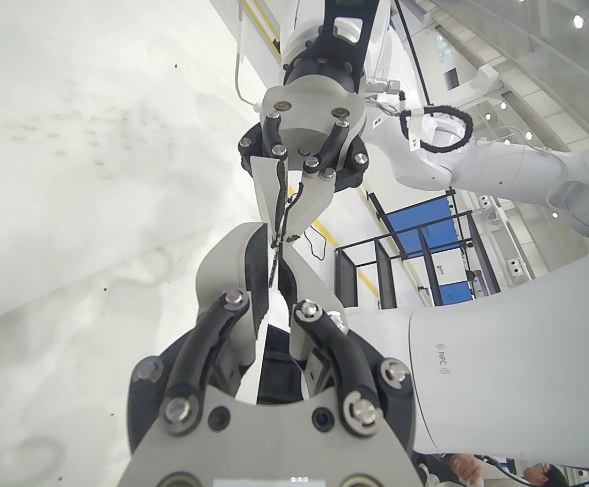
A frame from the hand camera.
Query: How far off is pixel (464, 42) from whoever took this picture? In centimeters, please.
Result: about 505 centimeters
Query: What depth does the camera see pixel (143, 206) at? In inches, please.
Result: about 9 inches
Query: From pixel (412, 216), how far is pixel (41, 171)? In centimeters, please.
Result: about 475 centimeters
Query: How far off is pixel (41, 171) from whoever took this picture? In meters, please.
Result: about 0.15 meters
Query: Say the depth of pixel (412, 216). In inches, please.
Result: about 171 inches
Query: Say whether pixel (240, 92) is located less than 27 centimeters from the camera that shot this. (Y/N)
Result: N
